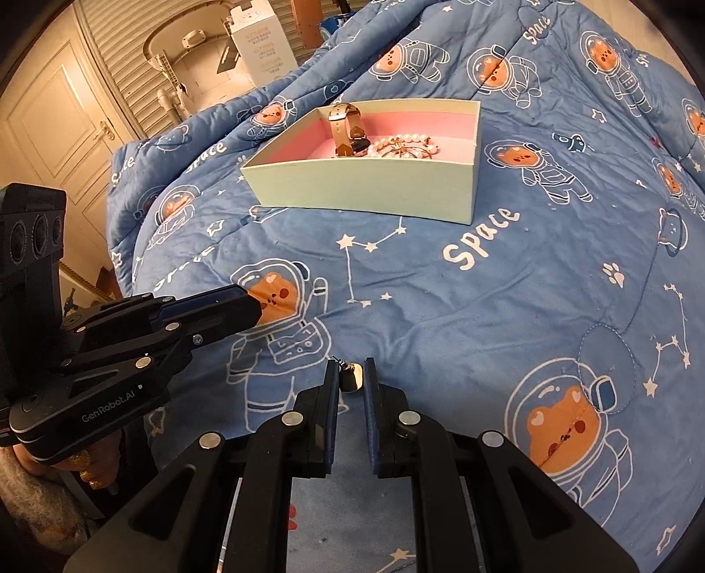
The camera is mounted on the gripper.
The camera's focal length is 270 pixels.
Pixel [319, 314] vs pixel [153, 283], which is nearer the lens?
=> pixel [319, 314]
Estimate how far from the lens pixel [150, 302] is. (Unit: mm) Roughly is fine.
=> 127
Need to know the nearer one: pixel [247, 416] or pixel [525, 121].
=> pixel [247, 416]
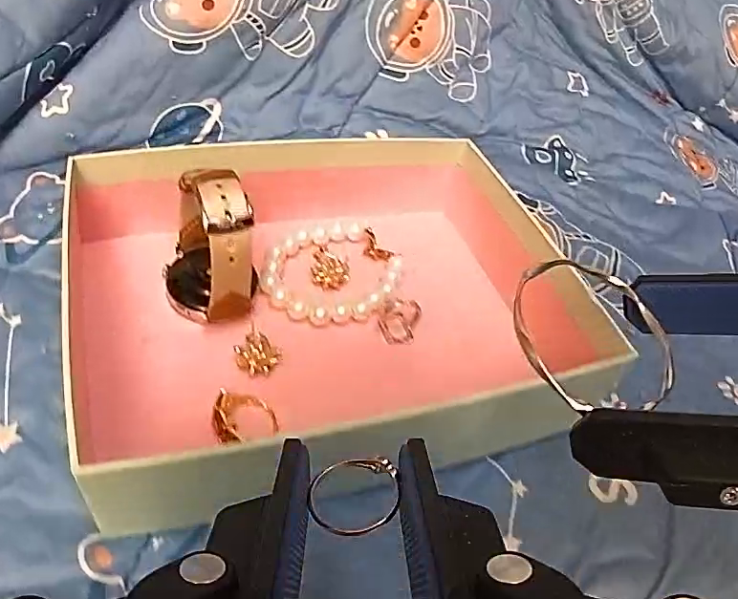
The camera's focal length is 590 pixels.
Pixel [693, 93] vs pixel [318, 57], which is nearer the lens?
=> pixel [318, 57]
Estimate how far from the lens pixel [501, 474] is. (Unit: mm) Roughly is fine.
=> 216
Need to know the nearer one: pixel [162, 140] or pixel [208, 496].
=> pixel [208, 496]
